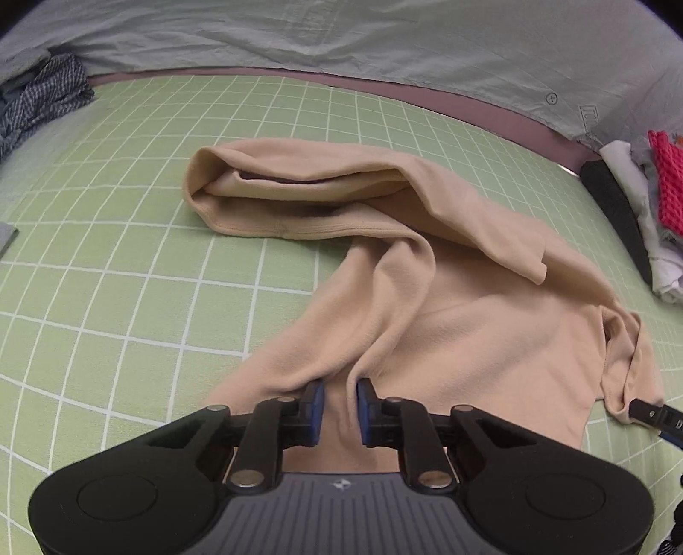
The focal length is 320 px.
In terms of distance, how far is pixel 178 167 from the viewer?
9.62 inches

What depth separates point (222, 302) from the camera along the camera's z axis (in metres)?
0.187

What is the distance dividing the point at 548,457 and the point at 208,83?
54.4 centimetres

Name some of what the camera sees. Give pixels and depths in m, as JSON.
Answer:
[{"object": "green gridded mat", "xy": [128, 255], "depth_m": 0.188}, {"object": "beige garment", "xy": [448, 307], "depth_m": 0.200}, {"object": "grey sheet", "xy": [341, 38], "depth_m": 0.355}]

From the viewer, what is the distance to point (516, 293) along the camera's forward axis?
22.6 cm

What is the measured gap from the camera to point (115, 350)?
0.507 ft

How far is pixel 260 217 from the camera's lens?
0.217m

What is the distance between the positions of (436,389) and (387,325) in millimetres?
46

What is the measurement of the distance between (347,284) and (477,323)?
0.090 m

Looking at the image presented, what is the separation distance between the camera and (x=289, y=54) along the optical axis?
369mm

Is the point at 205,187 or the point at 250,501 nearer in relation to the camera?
the point at 250,501

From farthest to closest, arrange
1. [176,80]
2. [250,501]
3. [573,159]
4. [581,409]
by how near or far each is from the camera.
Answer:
[573,159] → [176,80] → [581,409] → [250,501]

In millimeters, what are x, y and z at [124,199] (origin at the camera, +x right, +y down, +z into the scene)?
(-184, -96, 213)

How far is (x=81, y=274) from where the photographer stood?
17.1cm

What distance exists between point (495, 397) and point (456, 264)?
0.101 metres

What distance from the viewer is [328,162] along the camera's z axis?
19.7 centimetres

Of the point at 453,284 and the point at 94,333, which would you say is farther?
the point at 453,284

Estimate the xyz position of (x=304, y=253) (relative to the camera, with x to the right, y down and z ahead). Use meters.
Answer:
(-0.025, -0.041, 0.220)
